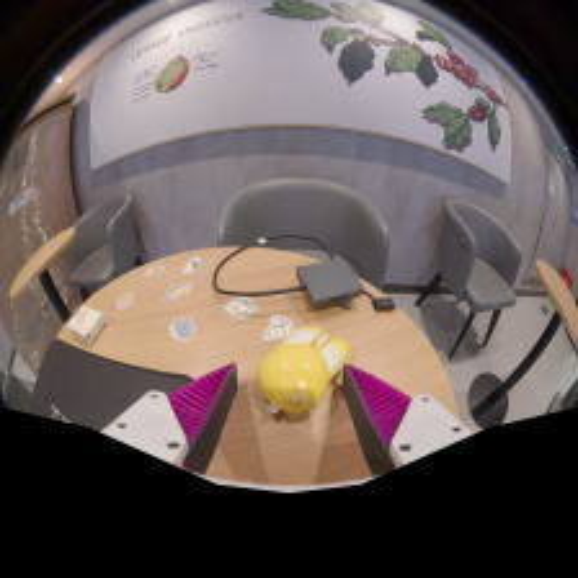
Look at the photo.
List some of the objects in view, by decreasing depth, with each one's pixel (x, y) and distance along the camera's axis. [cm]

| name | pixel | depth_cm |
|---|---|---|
| gray chair | [336, 215] | 96.9 |
| paper sticker | [194, 264] | 35.9 |
| paper sticker | [176, 290] | 30.4 |
| paper sticker | [125, 300] | 28.3 |
| paper sticker | [238, 308] | 27.8 |
| round wooden table | [166, 316] | 26.3 |
| paper sticker | [279, 326] | 25.4 |
| paper sticker | [184, 328] | 24.7 |

